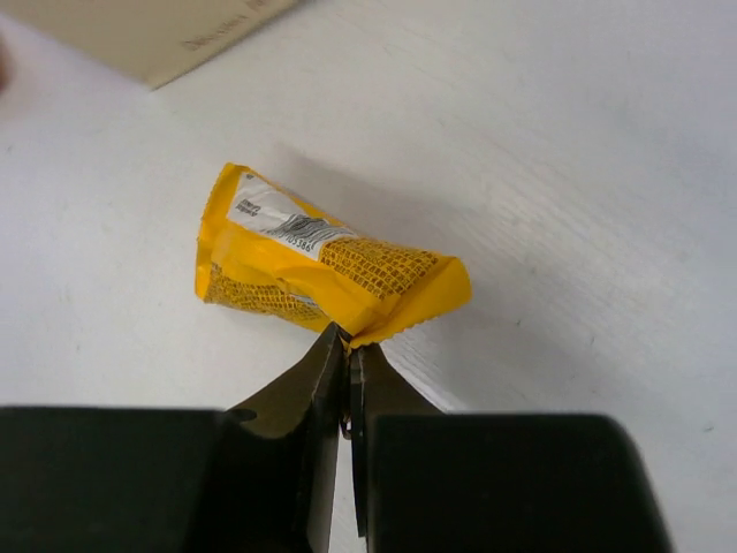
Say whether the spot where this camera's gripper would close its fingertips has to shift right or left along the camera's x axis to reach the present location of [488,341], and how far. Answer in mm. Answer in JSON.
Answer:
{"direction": "right", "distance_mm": 62}

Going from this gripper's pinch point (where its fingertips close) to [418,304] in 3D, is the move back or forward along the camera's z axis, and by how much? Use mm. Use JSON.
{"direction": "back", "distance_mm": 25}

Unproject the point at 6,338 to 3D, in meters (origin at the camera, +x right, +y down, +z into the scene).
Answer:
(-0.249, 0.038, 0.306)

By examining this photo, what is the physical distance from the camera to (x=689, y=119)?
0.185 metres

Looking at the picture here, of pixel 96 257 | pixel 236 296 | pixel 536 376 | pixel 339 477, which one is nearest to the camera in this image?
pixel 236 296

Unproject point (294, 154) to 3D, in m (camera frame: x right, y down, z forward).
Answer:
(-0.040, -0.068, 0.240)

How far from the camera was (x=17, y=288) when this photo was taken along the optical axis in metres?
0.302

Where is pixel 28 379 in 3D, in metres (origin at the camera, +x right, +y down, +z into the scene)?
(-0.229, 0.065, 0.300)

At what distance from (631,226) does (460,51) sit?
113 millimetres

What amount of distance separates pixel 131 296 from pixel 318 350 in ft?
0.673

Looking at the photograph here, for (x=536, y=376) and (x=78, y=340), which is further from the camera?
(x=78, y=340)

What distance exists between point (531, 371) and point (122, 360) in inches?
9.30

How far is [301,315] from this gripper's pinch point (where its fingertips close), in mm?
22

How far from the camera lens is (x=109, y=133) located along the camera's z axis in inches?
10.94

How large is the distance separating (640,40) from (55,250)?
347mm

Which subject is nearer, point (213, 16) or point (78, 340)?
point (213, 16)

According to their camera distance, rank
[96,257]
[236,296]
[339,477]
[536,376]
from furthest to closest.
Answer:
[96,257] > [339,477] > [536,376] > [236,296]

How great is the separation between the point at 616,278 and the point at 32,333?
0.350 meters

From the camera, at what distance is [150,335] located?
269 millimetres

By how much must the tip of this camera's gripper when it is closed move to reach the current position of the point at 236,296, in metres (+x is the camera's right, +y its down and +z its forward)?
(-0.047, -0.011, 0.031)

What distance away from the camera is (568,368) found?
0.654 ft

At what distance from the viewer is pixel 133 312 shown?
0.273 metres

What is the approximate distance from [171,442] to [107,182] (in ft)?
0.964

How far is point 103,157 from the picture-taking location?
0.280m

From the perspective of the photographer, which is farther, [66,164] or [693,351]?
[66,164]

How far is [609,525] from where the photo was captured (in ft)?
0.094

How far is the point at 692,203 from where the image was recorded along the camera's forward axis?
18.5 centimetres
